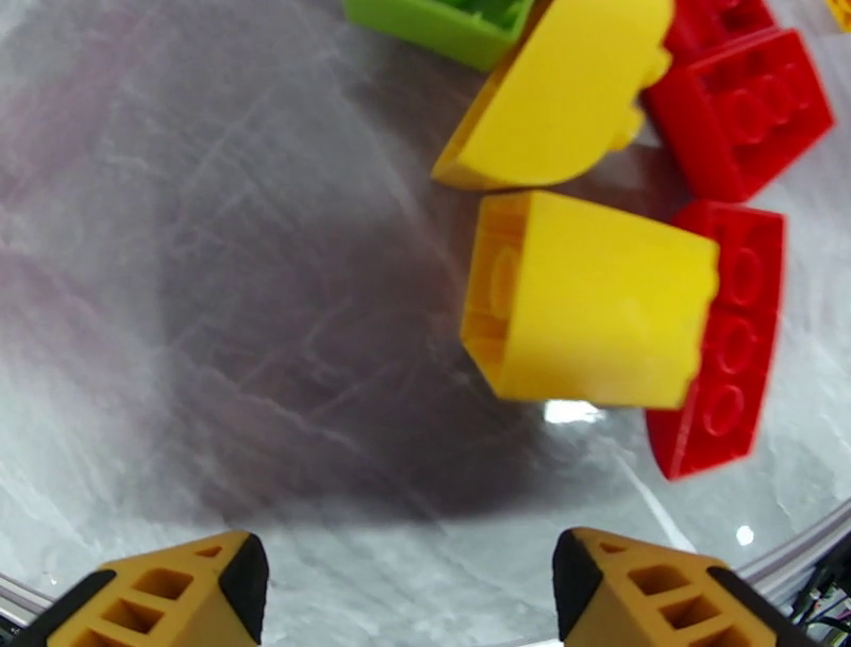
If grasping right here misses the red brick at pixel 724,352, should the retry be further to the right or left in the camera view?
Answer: right
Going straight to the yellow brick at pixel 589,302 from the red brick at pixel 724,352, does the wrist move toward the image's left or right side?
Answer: left
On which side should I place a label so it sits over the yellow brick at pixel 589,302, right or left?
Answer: right
